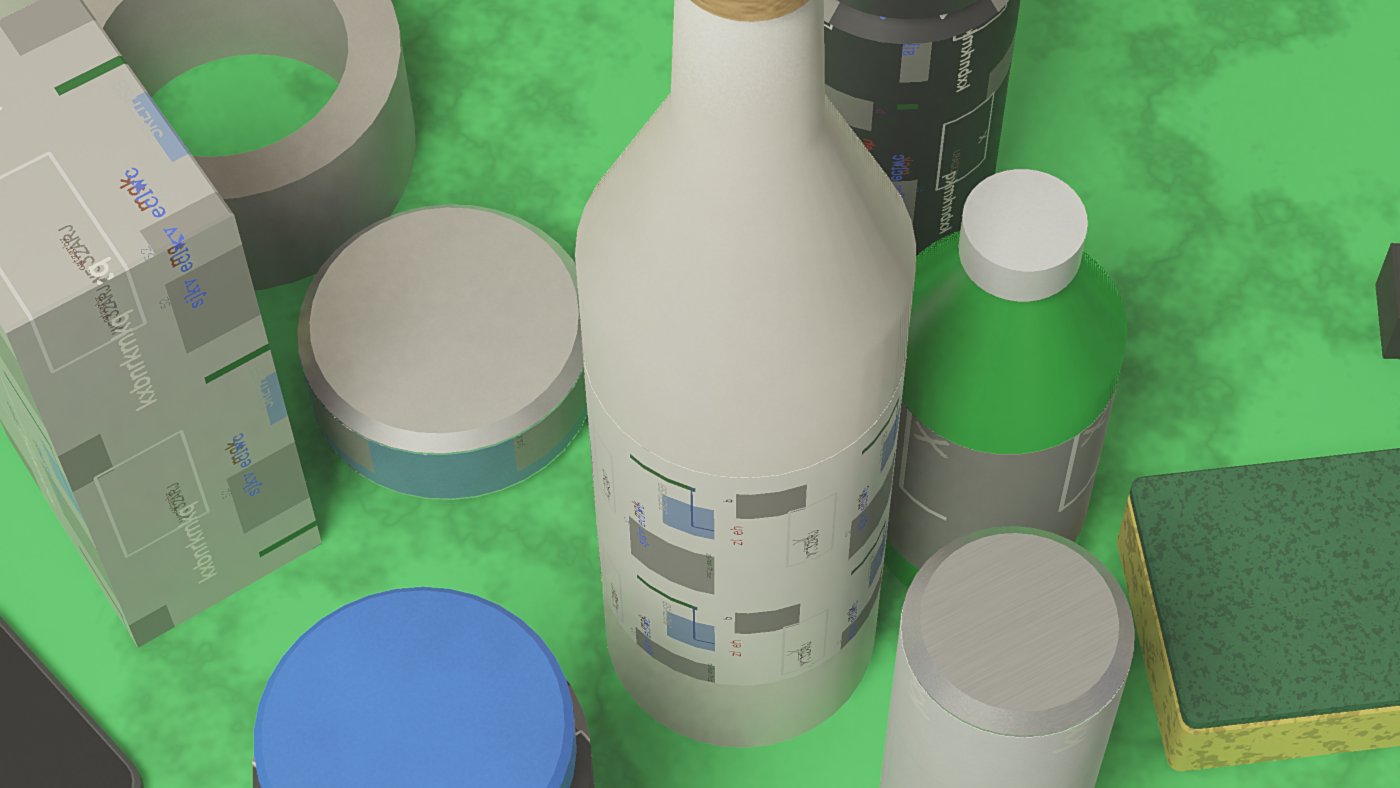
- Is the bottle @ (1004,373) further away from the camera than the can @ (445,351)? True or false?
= False.
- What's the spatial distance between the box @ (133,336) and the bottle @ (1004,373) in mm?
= 212
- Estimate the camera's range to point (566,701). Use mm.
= 586
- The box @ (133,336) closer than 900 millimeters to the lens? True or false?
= True.
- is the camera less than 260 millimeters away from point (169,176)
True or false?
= False.
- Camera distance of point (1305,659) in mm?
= 715
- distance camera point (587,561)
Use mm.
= 771
